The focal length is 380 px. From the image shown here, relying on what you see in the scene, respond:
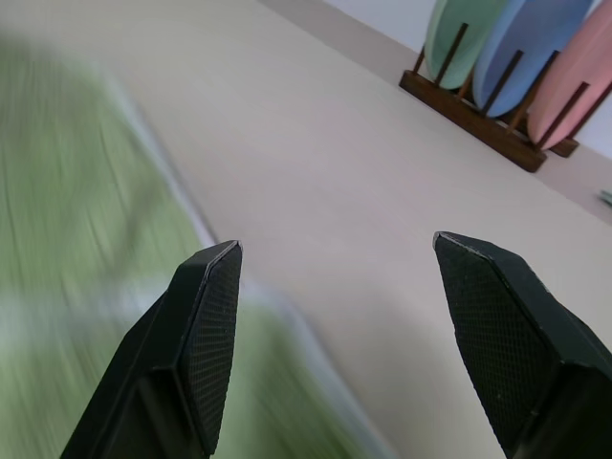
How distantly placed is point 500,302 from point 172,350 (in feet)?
0.195

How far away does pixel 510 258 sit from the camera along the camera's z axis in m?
0.076

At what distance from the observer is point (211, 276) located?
7.6cm

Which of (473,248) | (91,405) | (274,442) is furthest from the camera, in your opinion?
(274,442)

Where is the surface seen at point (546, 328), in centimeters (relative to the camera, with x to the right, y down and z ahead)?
(4.0, 1.6, 6.1)

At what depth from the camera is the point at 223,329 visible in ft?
0.262

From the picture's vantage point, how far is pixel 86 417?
5.5 cm

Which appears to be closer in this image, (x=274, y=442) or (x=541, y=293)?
(x=541, y=293)

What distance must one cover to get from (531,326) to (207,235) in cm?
17.2

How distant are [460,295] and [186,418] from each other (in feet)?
0.210

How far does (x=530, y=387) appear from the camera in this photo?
63mm

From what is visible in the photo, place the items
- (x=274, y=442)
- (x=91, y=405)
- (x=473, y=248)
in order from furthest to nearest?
1. (x=274, y=442)
2. (x=473, y=248)
3. (x=91, y=405)

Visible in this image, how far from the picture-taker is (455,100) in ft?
1.430

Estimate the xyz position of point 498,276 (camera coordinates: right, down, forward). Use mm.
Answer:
(38, 9, 72)

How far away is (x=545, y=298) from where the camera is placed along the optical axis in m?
0.067

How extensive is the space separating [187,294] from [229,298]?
17 mm

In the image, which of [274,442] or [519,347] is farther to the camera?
[274,442]

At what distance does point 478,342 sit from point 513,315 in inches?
0.56

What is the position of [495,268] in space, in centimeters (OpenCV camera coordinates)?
(3.8, 0.8, 7.4)

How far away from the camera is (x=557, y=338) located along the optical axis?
6.0 cm

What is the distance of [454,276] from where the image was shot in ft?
0.301

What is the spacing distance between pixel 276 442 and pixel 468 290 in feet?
0.311

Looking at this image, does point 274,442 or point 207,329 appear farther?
point 274,442
